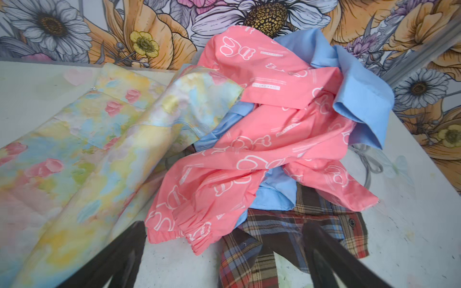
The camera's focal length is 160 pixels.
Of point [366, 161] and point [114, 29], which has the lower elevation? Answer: It's point [366, 161].
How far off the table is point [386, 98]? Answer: Its height is 6.9 inches.
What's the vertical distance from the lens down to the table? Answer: It's 11.4 inches up.
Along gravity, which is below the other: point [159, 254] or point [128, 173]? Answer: It's point [159, 254].
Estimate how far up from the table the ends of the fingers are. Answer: The tips are 7.3 inches up.
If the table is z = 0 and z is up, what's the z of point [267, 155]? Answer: Its height is 4.9 inches.
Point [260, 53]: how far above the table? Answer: Its height is 5.0 inches.
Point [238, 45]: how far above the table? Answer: It's 4.8 inches up.
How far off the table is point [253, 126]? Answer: It's 4.1 inches up.
